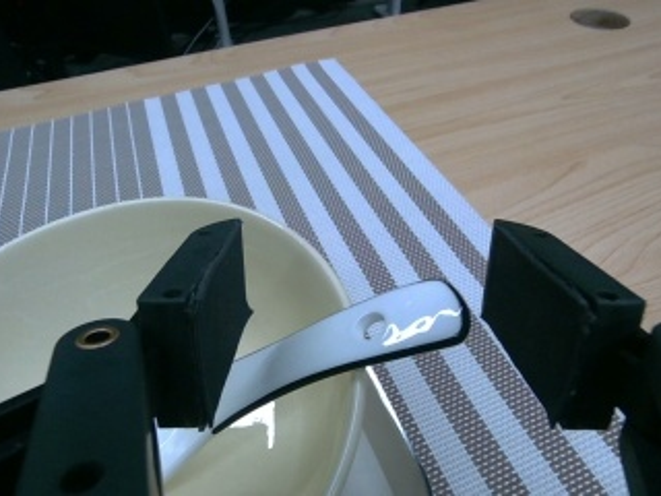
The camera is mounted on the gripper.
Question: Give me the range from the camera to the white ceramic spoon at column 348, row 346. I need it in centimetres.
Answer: Roughly 9.9 cm from the viewpoint.

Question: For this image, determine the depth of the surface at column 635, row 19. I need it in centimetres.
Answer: Estimated at 39.2 cm.

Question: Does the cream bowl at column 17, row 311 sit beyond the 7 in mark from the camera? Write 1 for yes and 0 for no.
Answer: 0

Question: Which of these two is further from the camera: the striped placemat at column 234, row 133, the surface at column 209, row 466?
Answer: It would be the striped placemat at column 234, row 133.

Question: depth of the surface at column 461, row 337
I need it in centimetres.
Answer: 9.2 cm.

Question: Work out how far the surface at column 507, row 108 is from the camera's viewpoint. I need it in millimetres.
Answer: About 302 mm from the camera.

